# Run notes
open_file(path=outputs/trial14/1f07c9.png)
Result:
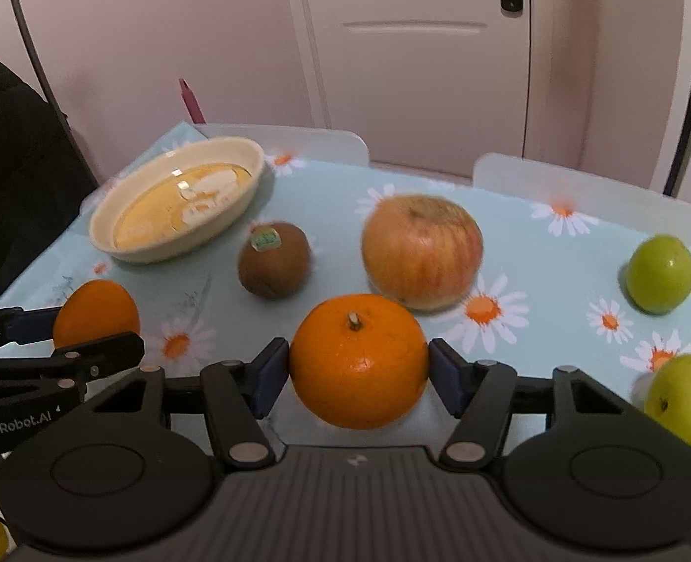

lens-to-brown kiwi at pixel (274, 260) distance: 0.239 meters.
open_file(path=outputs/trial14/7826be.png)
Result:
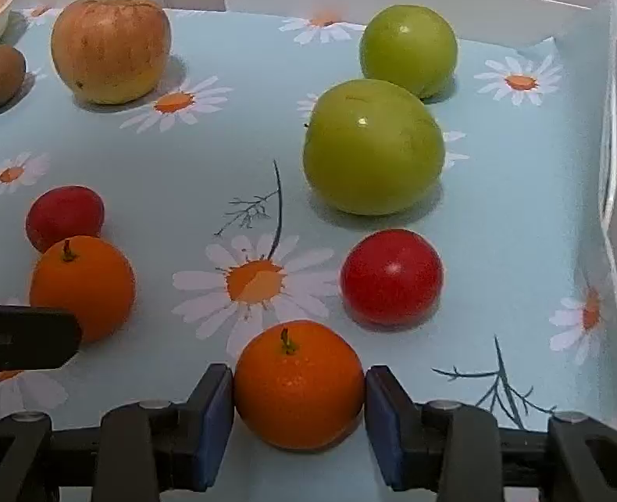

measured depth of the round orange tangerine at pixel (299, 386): 0.135 meters.
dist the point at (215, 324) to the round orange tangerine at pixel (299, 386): 0.077 meters.
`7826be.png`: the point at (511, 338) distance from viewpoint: 0.191 meters.
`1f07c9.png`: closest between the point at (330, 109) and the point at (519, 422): The point at (519, 422).
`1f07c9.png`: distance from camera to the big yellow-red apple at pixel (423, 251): 0.191 meters.
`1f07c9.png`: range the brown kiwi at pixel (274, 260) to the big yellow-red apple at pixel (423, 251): 0.100 meters.
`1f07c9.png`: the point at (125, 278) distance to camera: 0.306 meters.
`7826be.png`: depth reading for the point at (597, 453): 0.081 meters.
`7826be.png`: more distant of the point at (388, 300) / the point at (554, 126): The point at (554, 126).
